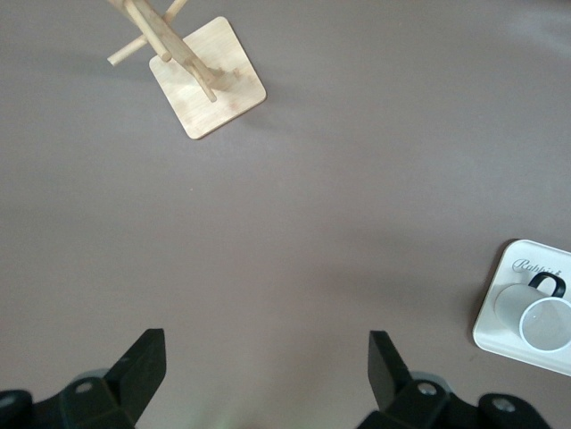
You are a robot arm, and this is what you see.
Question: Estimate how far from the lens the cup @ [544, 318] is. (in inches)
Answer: 24.6

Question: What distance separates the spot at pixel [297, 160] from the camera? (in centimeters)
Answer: 63.2

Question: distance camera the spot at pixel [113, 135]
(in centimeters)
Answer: 64.2

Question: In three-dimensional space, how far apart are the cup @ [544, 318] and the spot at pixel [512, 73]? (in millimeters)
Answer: 442

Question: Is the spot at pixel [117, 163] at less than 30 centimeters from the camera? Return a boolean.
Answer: false

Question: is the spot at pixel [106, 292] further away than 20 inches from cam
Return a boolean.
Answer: true

